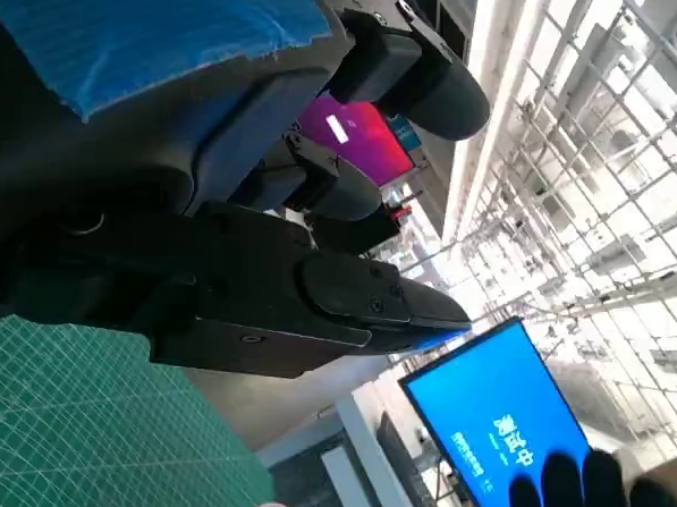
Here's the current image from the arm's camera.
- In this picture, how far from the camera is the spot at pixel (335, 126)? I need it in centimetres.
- 169.2 cm
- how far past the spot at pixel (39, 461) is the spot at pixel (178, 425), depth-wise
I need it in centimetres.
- 15.7 cm
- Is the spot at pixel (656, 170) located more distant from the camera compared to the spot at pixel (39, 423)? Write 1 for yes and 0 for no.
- 1
